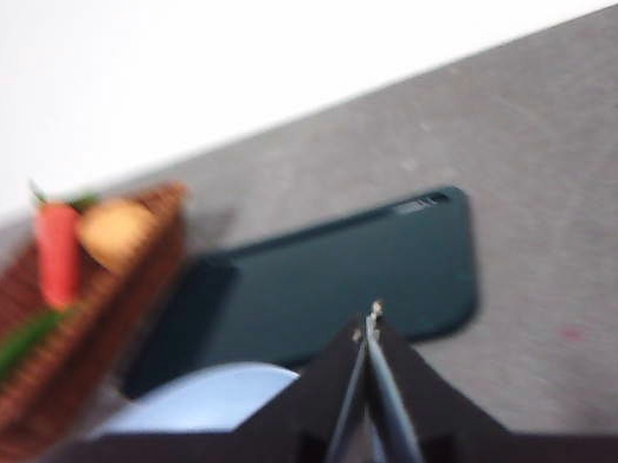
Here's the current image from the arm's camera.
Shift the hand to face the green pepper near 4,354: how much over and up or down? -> 29.2 centimetres left / 18.0 centimetres down
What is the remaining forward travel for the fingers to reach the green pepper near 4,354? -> 26.0 centimetres
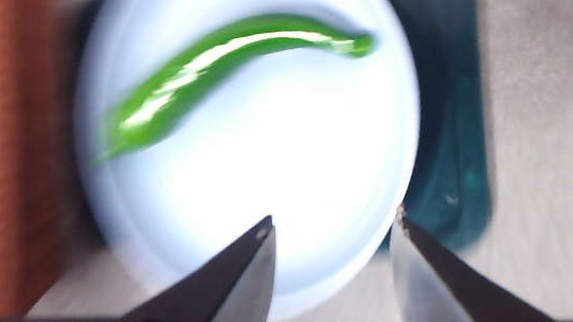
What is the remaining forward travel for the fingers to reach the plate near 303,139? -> 13.0 centimetres
